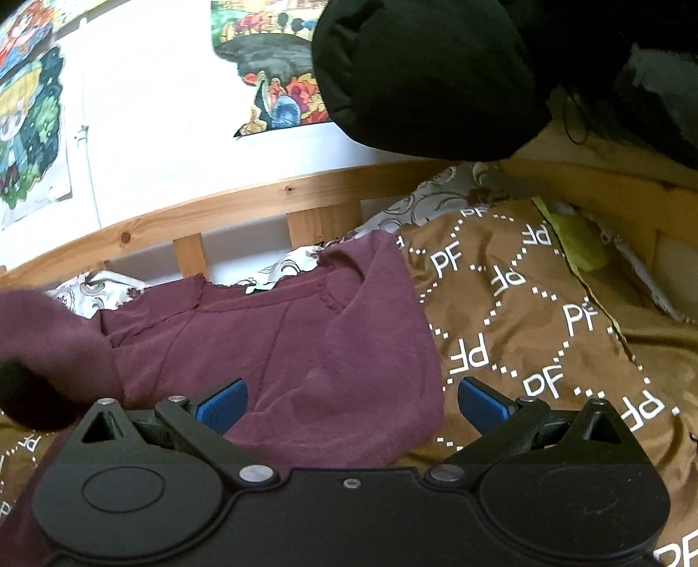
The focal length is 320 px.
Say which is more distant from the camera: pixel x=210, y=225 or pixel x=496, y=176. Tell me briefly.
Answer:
Pixel x=210, y=225 is the farther one.
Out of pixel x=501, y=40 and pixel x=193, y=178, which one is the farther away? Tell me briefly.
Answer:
The more distant is pixel x=193, y=178.
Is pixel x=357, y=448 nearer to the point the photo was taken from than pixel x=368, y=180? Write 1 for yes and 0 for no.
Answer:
1
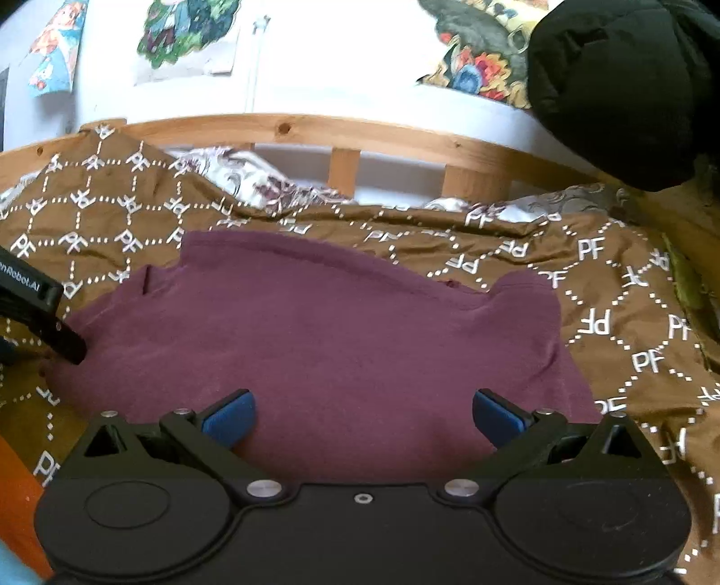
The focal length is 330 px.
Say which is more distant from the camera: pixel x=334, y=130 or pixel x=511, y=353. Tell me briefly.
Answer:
Pixel x=334, y=130 is the farther one.
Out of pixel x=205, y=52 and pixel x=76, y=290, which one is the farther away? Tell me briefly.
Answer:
The more distant is pixel x=205, y=52.
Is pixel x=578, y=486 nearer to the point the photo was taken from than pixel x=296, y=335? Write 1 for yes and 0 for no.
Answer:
1
